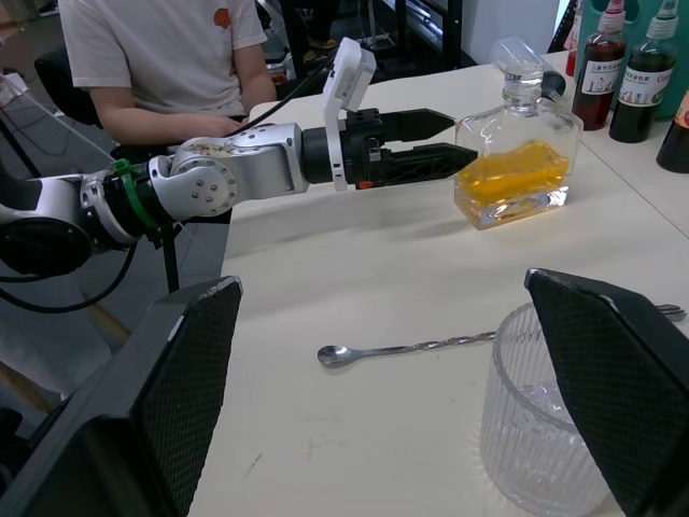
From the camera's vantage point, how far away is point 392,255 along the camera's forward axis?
372 millimetres

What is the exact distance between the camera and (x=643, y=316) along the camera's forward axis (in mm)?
69

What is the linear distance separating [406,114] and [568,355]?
318 mm

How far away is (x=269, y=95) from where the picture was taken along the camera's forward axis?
3.528 ft

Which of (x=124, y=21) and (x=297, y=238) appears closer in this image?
(x=297, y=238)

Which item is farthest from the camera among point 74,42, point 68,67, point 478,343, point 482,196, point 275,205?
point 68,67

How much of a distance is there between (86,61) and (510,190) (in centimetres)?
88.4

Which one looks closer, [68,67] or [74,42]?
[74,42]

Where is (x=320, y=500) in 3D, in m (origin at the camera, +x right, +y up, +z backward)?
(-0.014, -0.135, -0.232)

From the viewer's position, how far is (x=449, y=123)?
1.259 ft

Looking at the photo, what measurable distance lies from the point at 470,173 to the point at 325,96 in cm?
13.9

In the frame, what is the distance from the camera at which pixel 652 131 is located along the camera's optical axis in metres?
0.46

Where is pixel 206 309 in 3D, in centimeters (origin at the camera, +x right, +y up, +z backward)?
(-2.6, -1.0, -7.8)

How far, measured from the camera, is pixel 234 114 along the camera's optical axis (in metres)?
1.05

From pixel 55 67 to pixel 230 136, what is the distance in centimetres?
92.7

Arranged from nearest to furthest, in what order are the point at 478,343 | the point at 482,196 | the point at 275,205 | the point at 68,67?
the point at 478,343 → the point at 482,196 → the point at 275,205 → the point at 68,67

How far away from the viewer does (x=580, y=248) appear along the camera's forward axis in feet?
1.15

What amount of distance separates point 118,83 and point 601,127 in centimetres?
89.0

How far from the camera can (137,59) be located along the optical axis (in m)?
0.89

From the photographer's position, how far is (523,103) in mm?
339

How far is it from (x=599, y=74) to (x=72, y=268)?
53.8 cm

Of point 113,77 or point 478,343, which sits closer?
point 478,343

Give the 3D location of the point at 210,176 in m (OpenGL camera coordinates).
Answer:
(-0.107, 0.064, -0.335)
